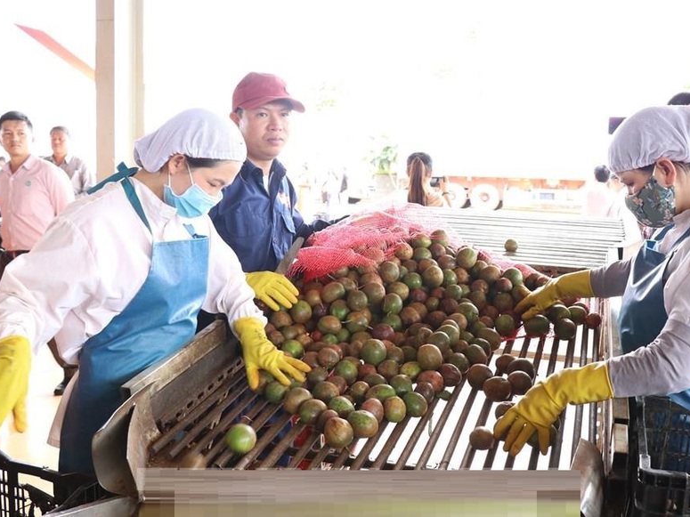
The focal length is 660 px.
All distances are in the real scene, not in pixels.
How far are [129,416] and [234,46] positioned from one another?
9865mm

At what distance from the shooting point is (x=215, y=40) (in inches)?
379

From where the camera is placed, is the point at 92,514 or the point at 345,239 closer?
the point at 92,514

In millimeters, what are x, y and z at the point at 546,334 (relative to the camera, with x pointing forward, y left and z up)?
(2646, -817, -307)

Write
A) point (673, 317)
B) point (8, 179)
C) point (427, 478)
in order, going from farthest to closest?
point (8, 179), point (673, 317), point (427, 478)

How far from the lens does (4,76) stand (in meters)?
11.8

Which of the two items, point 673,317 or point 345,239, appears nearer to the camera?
point 673,317

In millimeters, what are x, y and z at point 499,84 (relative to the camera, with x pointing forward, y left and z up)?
(12763, -3029, 3393)

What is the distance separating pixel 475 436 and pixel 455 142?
36.5ft

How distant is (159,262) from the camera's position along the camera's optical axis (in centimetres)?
200

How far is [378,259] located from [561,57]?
35.6ft

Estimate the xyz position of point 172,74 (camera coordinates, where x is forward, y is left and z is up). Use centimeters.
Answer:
(827, 216, 231)

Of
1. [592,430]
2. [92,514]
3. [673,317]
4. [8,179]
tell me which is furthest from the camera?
[8,179]

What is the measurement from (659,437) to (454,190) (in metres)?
10.6

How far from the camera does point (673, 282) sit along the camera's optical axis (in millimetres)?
1774

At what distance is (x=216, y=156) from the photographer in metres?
2.04

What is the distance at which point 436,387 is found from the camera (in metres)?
2.17

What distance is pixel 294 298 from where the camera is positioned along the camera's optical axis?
2.59 meters

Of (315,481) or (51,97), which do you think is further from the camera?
(51,97)

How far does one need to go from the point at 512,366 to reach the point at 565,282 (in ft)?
1.88

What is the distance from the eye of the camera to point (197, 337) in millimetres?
2109

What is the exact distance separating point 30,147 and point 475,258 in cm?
414

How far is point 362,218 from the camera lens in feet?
10.7
